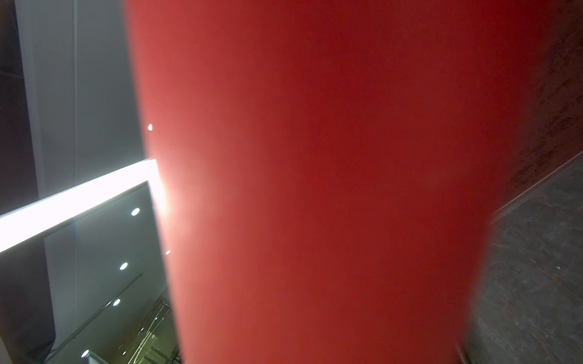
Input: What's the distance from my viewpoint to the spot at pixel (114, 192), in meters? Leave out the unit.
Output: 0.554
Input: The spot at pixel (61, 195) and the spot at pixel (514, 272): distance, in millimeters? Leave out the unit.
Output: 1019
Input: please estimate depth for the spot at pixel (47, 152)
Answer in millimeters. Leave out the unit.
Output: 1472
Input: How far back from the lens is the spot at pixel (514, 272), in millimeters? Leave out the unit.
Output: 425
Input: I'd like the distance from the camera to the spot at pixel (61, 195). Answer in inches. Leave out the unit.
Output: 18.9
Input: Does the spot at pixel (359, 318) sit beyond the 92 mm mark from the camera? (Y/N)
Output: Y
